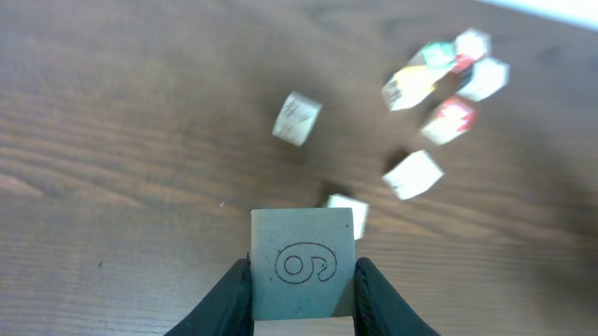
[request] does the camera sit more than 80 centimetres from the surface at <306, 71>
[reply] no
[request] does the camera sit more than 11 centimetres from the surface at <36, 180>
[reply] yes
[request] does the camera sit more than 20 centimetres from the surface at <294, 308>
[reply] no
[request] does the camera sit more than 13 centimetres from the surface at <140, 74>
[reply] yes
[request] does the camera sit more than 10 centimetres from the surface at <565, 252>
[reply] yes
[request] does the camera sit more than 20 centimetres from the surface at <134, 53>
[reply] yes
